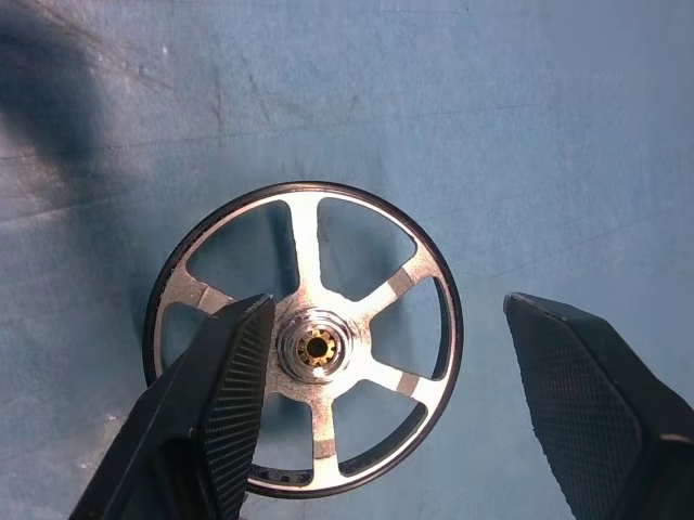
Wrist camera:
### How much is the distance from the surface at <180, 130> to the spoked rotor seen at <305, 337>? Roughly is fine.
Around 73 millimeters.

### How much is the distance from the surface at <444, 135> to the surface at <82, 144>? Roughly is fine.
Around 134 millimeters.

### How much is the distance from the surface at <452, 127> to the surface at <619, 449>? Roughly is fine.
Around 149 millimeters.

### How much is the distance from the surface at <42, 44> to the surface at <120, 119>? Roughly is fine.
Around 24 millimeters.

